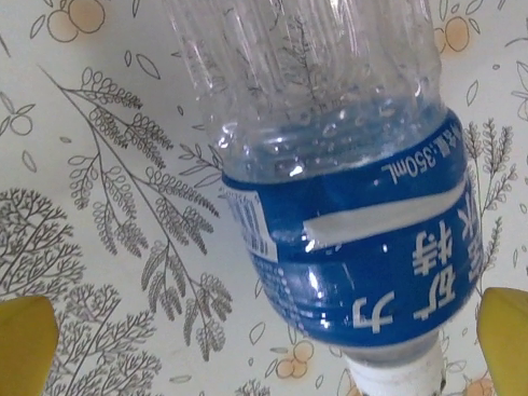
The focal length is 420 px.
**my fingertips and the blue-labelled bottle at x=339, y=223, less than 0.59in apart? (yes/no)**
No

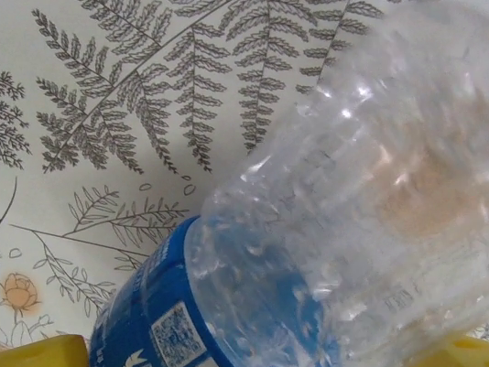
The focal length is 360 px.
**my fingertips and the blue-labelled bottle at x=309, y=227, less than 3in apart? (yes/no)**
Yes

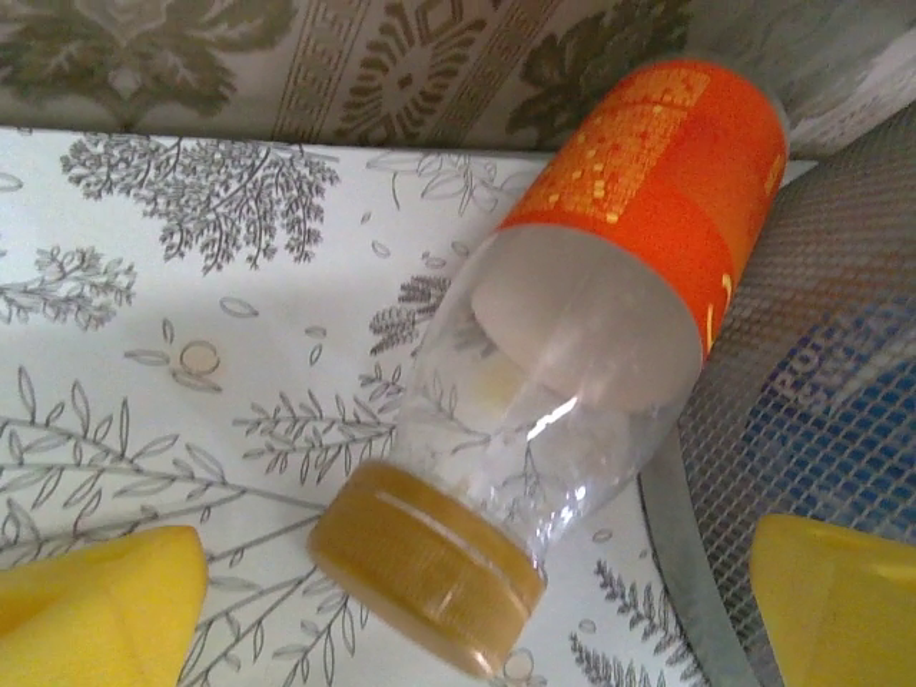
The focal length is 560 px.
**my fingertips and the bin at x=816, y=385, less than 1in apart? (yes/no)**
No

